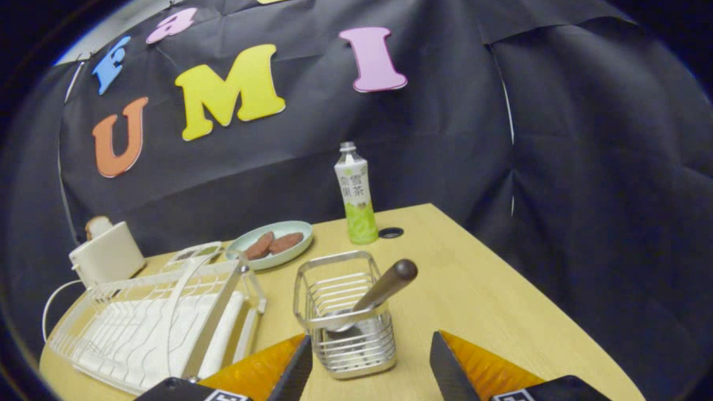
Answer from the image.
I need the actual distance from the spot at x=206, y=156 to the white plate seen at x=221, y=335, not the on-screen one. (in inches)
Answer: 25.3 inches
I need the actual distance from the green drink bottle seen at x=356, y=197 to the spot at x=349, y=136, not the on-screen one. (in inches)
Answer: 13.5 inches
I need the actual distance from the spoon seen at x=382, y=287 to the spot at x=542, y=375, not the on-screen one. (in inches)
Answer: 7.3 inches
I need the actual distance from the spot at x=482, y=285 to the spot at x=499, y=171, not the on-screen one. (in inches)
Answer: 25.0 inches
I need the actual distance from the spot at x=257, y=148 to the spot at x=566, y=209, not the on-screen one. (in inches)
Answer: 36.0 inches
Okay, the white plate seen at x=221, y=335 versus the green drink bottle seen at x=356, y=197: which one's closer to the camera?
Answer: The white plate
